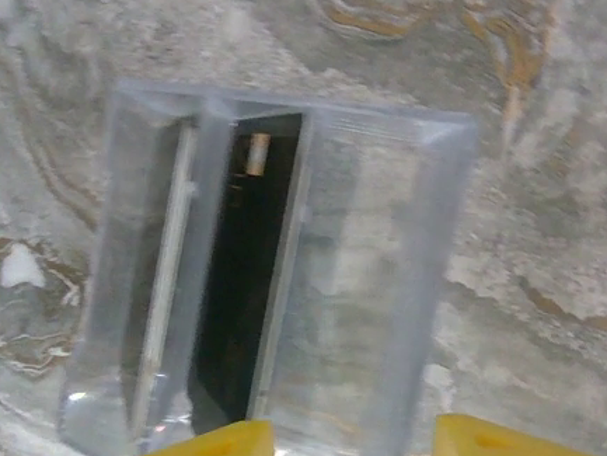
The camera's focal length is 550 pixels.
depth from camera for the spot at (470,38)
Reply in plain English.
Around 16.3 cm.
Which is closer to where the photo was taken from, the spot at (484,128) or the spot at (34,39)? Reply in plain English.
The spot at (484,128) is nearer the lens.
Could you figure out which of the spot at (411,400) and the spot at (145,286) is farther away? Reply in plain English.
That would be the spot at (145,286).
What's the depth to the spot at (224,4)? Reply in plain English.
19.4 cm from the camera.
10 cm — is the spot at (215,317) closer than that to the camera?
No.
